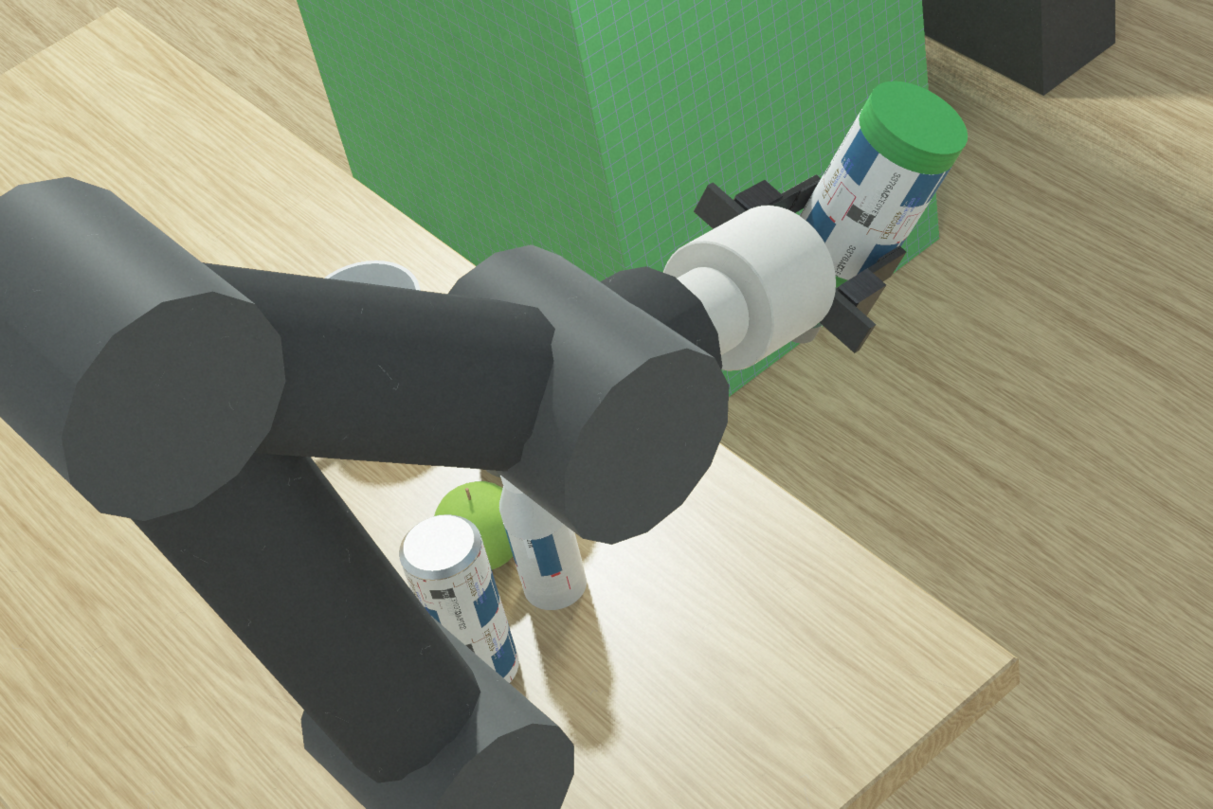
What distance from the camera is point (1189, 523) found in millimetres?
2463

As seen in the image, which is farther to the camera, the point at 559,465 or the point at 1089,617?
the point at 1089,617

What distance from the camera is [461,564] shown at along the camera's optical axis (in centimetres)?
137.4

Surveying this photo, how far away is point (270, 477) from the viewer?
97.2 centimetres

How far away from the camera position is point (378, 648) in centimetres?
107.4

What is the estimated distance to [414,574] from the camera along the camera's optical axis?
137.7cm

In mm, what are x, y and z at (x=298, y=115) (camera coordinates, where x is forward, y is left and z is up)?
(3257, 454, 427)

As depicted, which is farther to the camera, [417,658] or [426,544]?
[426,544]

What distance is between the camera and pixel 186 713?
1498 millimetres

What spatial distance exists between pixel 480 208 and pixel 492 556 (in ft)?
4.04

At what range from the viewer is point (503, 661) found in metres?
1.45

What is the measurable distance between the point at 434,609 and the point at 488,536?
0.12m

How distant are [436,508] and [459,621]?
20.2 cm

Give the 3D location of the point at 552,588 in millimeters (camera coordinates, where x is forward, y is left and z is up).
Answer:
(1492, 36, -125)

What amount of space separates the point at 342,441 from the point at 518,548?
0.52 meters

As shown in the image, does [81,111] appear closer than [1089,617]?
Yes

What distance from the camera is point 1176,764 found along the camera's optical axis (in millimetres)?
2252
